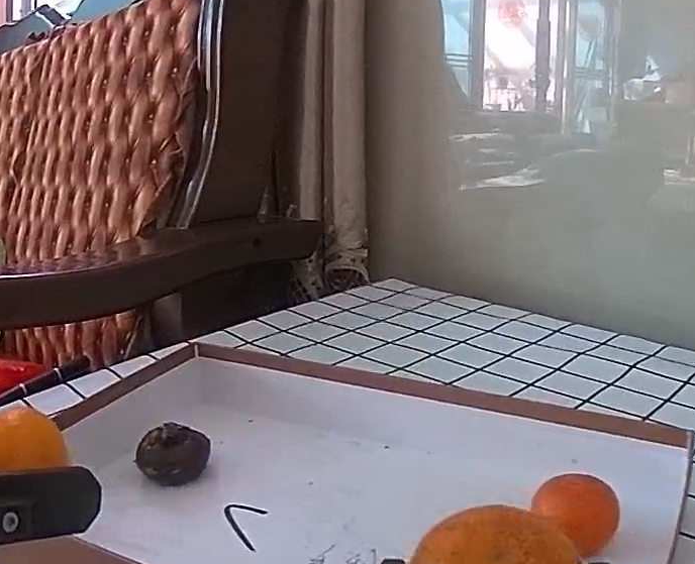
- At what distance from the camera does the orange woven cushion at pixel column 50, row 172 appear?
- Approximately 1023 mm.
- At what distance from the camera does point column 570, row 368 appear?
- Approximately 574 mm.
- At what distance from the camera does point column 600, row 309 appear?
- Approximately 700 mm.
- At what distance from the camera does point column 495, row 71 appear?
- Approximately 746 mm.
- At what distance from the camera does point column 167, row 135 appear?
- Approximately 808 mm.
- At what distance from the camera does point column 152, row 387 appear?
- Approximately 476 mm.
